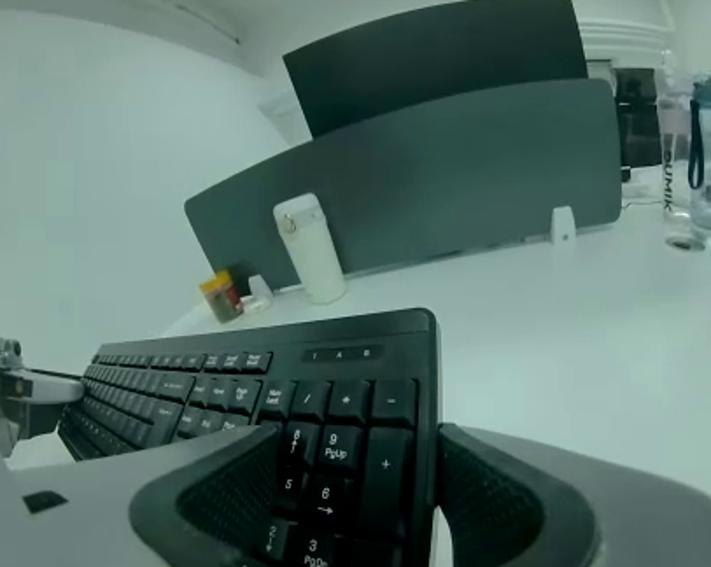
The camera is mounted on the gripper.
Operator: Estimate the distance from the camera to the spot at (x=382, y=175). Roughly is fine.
Robot: Around 390 mm.
Operator: Estimate the distance from the camera to the keyboard at (x=232, y=387). Roughly is fine.
Robot: Around 117 mm.
Operator: Estimate the distance from the camera to the spot at (x=190, y=238). Roughly is fine.
Robot: Around 1353 mm.
Operator: Estimate the distance from the camera to the spot at (x=286, y=417). Roughly is fine.
Robot: Around 105 mm.
Operator: Estimate the distance from the camera to the spot at (x=452, y=412). Roughly is fine.
Robot: Around 183 mm.
Operator: Estimate the distance from the camera to the spot at (x=272, y=256). Roughly is fine.
Robot: Around 490 mm.
Operator: How far does the camera sit from the spot at (x=205, y=88)? Roughly is fine.
Robot: I'd estimate 1663 mm.
Operator: Range to the spot at (x=314, y=142)? Roughly is fine.
Robot: Around 385 mm.
